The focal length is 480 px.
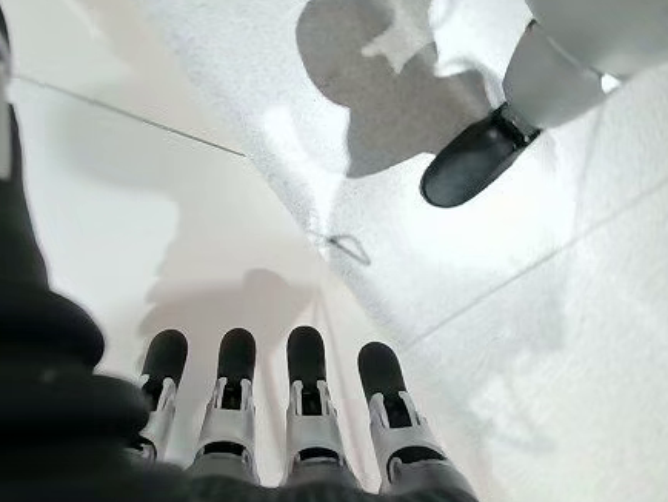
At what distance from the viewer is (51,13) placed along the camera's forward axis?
270 mm

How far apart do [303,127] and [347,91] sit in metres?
0.065

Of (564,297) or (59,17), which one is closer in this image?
(59,17)

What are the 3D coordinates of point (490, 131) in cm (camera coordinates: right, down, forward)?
(16.1, -12.7, 55.4)

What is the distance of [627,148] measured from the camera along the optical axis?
1.929 feet

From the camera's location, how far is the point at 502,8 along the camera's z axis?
1.913ft

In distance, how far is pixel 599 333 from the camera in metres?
0.593

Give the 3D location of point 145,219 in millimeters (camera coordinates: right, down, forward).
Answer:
(-88, -14, 214)

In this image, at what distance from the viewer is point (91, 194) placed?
18.6 centimetres

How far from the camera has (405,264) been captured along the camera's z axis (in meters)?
0.600

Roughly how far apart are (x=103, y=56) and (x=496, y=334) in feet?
1.630

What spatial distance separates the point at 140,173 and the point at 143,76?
5.77 inches

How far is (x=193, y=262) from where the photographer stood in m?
0.231

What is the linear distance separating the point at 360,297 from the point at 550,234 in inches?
8.58

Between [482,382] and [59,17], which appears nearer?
[59,17]

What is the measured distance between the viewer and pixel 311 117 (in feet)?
1.954

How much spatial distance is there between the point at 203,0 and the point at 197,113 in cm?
25.2

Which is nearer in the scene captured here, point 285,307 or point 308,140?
point 285,307

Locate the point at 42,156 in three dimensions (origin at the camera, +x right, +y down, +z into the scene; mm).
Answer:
(-112, -36, 172)

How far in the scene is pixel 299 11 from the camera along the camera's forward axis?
0.592 meters

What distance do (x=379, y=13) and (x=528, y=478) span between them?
0.554 meters
